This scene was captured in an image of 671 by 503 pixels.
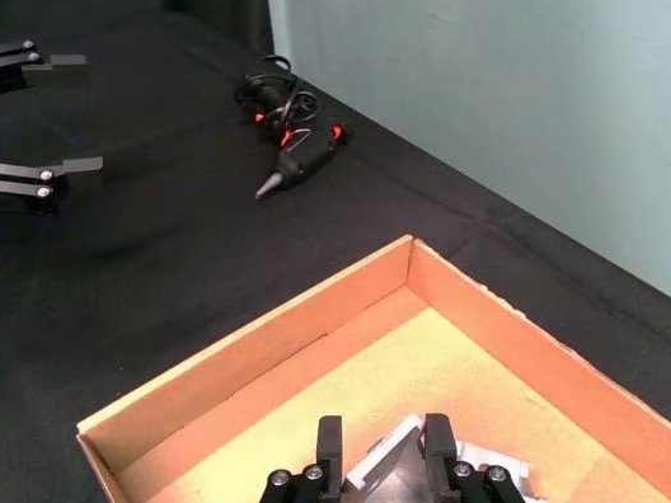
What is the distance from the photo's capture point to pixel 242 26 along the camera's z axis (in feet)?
2.961

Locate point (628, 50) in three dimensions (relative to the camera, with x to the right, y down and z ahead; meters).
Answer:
(0.311, -0.214, 0.524)

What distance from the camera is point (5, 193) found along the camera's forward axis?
242mm

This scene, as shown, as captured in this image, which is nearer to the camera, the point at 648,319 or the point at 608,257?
the point at 648,319

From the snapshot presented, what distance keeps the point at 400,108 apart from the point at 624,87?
369 millimetres

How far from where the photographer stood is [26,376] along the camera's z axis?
10.65 inches

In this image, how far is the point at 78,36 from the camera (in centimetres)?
60.3

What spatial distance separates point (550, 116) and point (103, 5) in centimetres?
63.6

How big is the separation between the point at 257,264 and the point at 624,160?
47.1 centimetres

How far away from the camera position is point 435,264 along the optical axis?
29.4cm

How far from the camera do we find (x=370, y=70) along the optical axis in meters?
0.862

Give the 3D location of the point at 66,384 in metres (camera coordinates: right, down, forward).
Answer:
(-0.144, 0.071, 0.268)

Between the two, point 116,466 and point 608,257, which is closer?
point 116,466

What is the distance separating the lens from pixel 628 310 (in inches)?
12.41

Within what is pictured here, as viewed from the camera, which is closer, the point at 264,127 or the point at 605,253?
the point at 264,127

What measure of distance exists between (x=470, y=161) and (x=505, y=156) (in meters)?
0.068

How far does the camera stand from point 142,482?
9.06 inches
